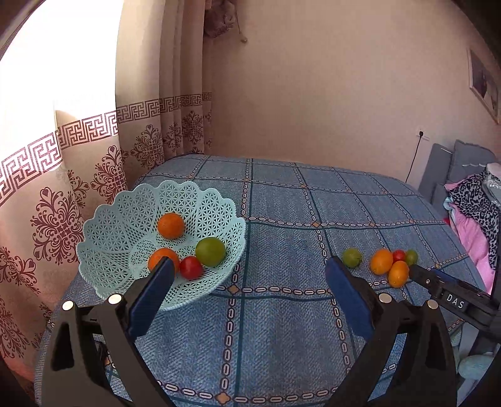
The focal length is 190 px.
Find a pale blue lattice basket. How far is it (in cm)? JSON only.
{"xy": [125, 219], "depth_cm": 24.8}
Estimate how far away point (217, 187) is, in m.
0.377
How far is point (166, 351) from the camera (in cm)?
13.4
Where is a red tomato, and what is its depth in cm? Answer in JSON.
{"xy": [191, 267], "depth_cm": 20.2}
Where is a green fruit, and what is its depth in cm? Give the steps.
Location: (210, 251)
Edge pixels: (200, 240), (221, 262)
Size in pixels = sqrt((221 - 200)**2 + (262 - 240)**2) = 30 px
Actual size ~ 3.4 cm
Depth = focal length * actual size / size in pixels = 190 * 3.4 / 30 = 21.5 cm
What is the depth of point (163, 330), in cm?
15.2
